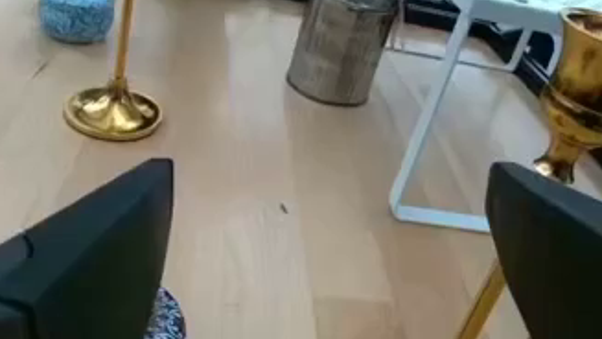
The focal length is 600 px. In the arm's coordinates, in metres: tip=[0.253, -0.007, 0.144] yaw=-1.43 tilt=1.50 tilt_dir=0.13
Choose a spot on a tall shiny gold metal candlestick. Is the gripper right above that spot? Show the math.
Tall shiny gold metal candlestick: at (109, 113)
Spot straight below the gripper: below the image
Offset right in the image ~ -0.099 m
Offset up in the image ~ 0.265 m
Image right, in the arm's axes = (cos(yaw), sin(yaw)) = (cos(-1.43), sin(-1.43)) = (0.140, -0.990)
Image up, in the arm's axes = (-sin(yaw), cos(yaw)) = (0.990, 0.140)
Move = offset right * image right + offset up * image up = -0.099 * (0.140, -0.990) + 0.265 * (0.990, 0.140) = (0.248, 0.135) m
New position = tip + move = (0.253, -0.007) + (0.248, 0.135) = (0.501, 0.128) m
Distance to move = sqrt(0.248**2 + 0.135**2) = 0.282 m
Lined up (within 0.02 m)? 0.282 >= 0.02, so no
